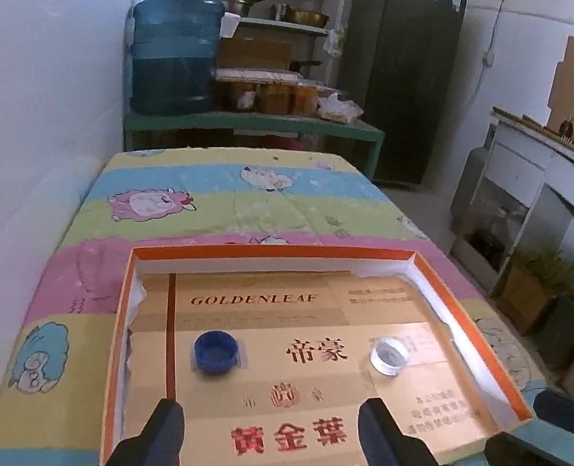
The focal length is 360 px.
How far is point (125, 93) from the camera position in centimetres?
87.4

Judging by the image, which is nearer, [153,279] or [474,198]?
[153,279]

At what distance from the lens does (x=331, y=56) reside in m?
1.964

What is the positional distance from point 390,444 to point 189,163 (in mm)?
602

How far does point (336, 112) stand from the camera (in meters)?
1.108

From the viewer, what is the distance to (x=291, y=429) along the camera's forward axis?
0.202 metres

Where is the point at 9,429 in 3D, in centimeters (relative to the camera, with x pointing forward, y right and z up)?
(15.4, -18.7, -11.9)

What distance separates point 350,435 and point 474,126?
7.634ft

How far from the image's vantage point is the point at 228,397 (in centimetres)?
21.4

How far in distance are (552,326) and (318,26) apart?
76.09 inches

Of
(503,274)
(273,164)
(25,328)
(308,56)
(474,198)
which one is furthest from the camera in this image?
(308,56)

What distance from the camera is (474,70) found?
1943 mm

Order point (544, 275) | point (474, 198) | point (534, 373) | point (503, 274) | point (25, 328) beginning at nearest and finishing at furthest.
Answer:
point (25, 328)
point (534, 373)
point (544, 275)
point (503, 274)
point (474, 198)

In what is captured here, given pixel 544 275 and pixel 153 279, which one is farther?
pixel 544 275

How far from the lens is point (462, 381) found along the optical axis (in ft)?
0.852

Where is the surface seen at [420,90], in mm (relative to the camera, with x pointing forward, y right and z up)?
(2016, 827, 942)

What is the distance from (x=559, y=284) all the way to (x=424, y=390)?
1259 millimetres

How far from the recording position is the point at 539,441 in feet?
0.687

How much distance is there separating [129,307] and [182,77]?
2.887 feet

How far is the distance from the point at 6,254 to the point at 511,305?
5.034 ft

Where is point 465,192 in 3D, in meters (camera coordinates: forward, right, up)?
(1.699, 0.931, 0.252)

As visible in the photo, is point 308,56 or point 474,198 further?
point 308,56

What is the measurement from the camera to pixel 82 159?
49.0cm
